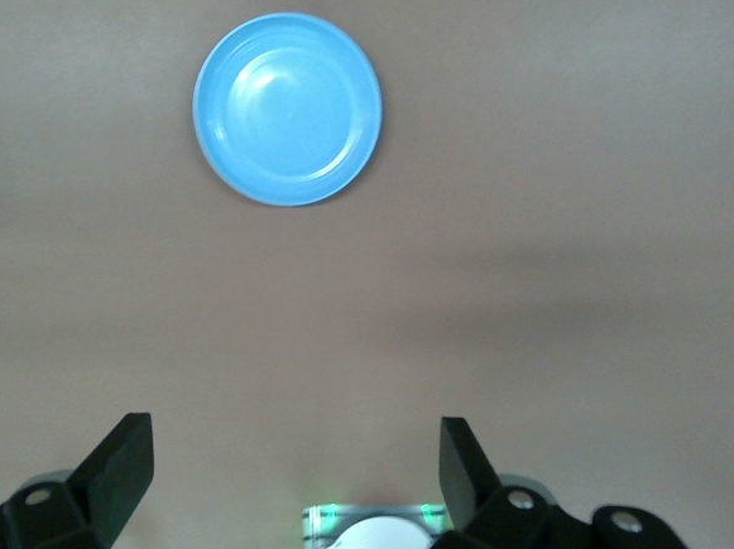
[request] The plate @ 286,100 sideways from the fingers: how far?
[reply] left 1.4 in
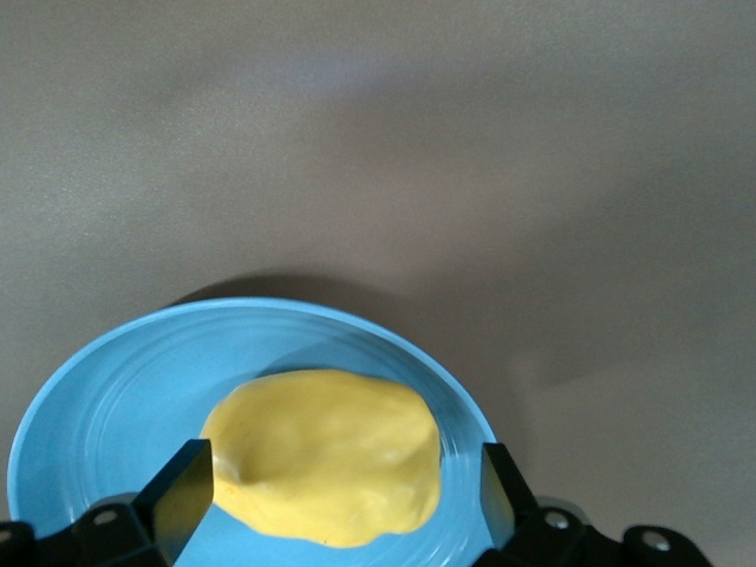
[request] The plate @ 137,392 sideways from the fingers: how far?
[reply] left 3.5 in
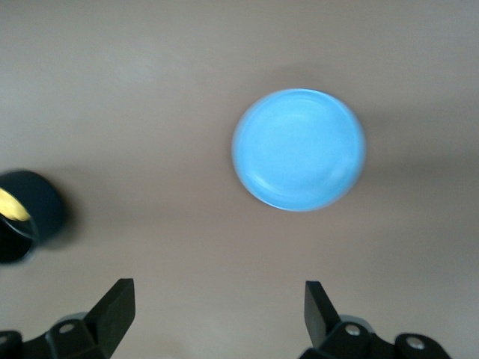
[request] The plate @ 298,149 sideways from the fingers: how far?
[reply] right 4.2 in
